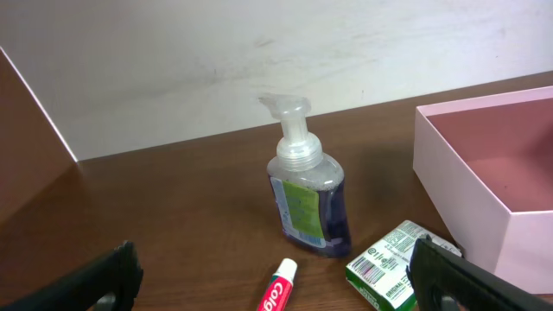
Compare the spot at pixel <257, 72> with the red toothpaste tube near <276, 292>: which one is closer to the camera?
red toothpaste tube near <276, 292>
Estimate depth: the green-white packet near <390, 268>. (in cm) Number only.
22.2
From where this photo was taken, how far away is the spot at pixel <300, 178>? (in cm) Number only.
25.2
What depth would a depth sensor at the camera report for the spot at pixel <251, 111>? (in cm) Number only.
62.8
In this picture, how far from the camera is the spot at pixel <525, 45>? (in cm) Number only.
54.3
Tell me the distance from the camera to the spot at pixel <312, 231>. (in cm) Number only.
28.0
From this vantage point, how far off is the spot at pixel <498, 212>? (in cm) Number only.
19.2
